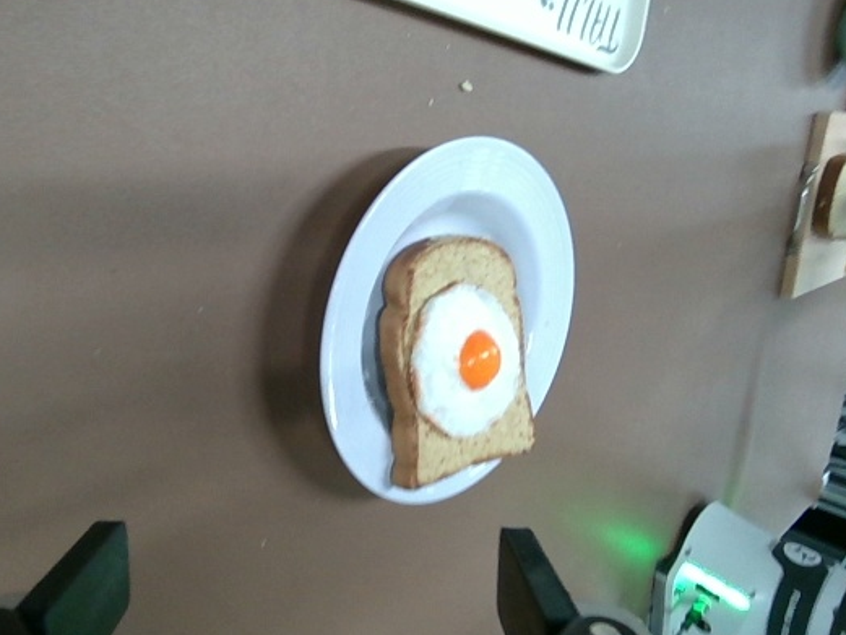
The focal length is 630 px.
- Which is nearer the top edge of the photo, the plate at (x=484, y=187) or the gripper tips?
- the plate at (x=484, y=187)
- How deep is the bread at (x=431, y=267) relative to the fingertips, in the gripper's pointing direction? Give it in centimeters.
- 20.1 cm
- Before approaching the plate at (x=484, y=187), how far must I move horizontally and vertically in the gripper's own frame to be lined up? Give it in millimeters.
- right: 85 mm, then up: 123 mm
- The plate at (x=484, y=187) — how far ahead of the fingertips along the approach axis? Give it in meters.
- 0.210 m
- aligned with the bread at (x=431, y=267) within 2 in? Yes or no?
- no
